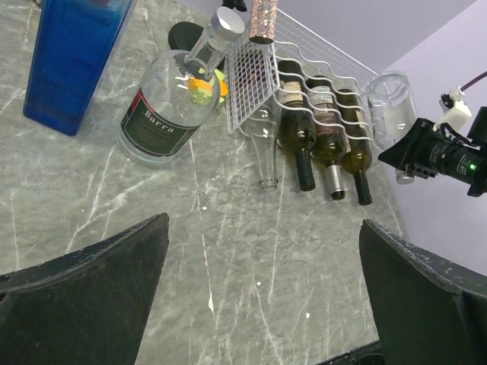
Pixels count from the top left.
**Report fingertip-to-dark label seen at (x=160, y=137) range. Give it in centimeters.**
Roughly 30.5 cm

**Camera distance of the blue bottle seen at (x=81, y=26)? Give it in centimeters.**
Roughly 29.2 cm

